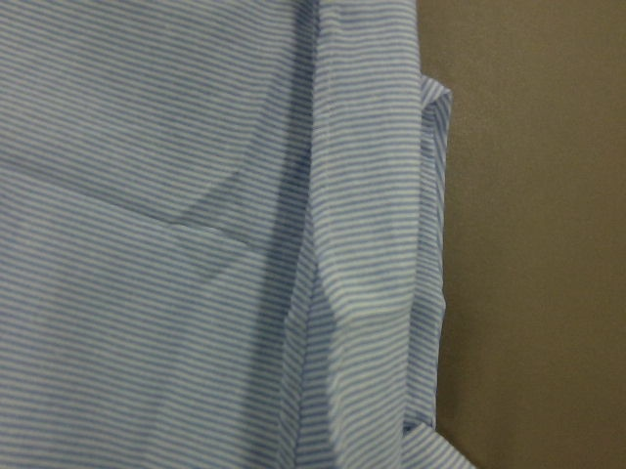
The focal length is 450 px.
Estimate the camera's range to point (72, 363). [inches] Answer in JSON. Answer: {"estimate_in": 5.9}
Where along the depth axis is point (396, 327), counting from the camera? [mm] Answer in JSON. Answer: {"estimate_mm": 152}
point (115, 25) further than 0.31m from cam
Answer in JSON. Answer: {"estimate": false}
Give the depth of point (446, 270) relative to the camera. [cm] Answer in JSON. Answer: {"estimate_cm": 17.8}
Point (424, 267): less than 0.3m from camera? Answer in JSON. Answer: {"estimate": true}
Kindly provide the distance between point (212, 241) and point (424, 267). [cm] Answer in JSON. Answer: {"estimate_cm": 7.8}
